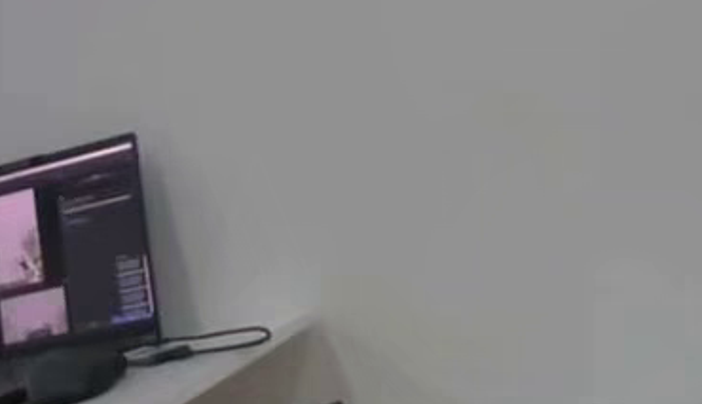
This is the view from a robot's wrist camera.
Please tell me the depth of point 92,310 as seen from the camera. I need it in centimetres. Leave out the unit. 81.9
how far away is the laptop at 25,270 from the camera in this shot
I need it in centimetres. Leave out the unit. 85.8
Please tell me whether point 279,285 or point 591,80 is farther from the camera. point 279,285
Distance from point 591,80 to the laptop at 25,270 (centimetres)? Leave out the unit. 73.4
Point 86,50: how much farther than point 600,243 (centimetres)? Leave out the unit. 21.2
